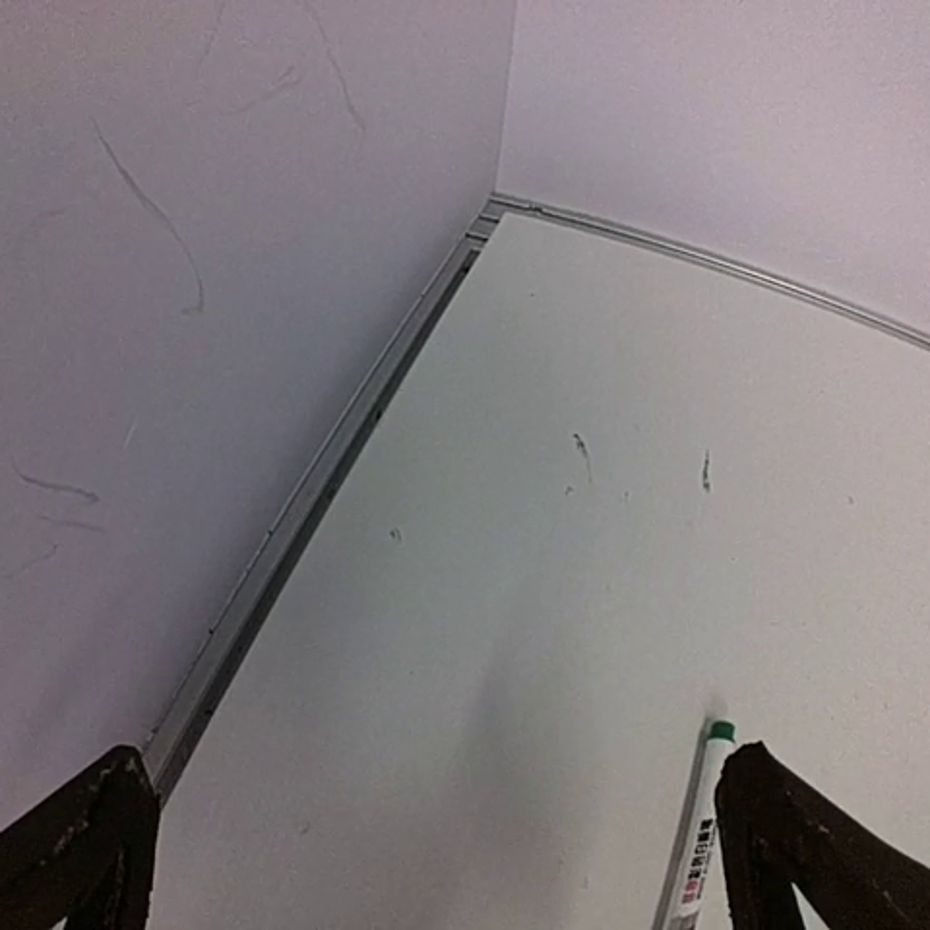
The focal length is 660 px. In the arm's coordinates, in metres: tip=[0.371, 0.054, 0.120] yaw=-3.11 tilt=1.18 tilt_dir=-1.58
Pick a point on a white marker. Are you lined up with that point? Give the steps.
White marker: pixel (698, 824)
Spot straight below the gripper: (414, 868)
Gap right in the image ≈ 0.097 m
Gap up in the image ≈ 0.009 m
Image right, in the arm's axes = (cos(yaw), sin(yaw)) = (cos(-3.11), sin(-3.11)) = (-1.000, -0.032)
Image up, in the arm's axes = (-sin(yaw), cos(yaw)) = (0.032, -1.000)
Move = gap right × image right + gap up × image up = 0.097 × (-1.000, -0.032) + 0.009 × (0.032, -1.000) = (-0.097, -0.012) m
New position = tip + move = (0.371, 0.054) + (-0.097, -0.012) = (0.274, 0.042) m
Distance to move = √((-0.097)² + (-0.012)²) = 0.098 m
Lined up (within 0.02 m)? 0.098 ≥ 0.02, so no
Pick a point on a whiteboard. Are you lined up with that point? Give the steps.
Whiteboard: pixel (655, 495)
Spot straight below the gripper: (414, 868)
Gap right in the image ≈ 0.106 m
Gap up in the image ≈ 0.156 m
Image right, in the arm's axes = (cos(yaw), sin(yaw)) = (cos(-3.11), sin(-3.11)) = (-1.000, -0.032)
Image up, in the arm's axes = (-sin(yaw), cos(yaw)) = (0.032, -1.000)
Move = gap right × image right + gap up × image up = 0.106 × (-1.000, -0.032) + 0.156 × (0.032, -1.000) = (-0.101, -0.159) m
New position = tip + move = (0.371, 0.054) + (-0.101, -0.159) = (0.270, -0.105) m
Distance to move = √((-0.101)² + (-0.159)²) = 0.188 m
Lined up (within 0.02 m)? 0.188 ≥ 0.02, so no
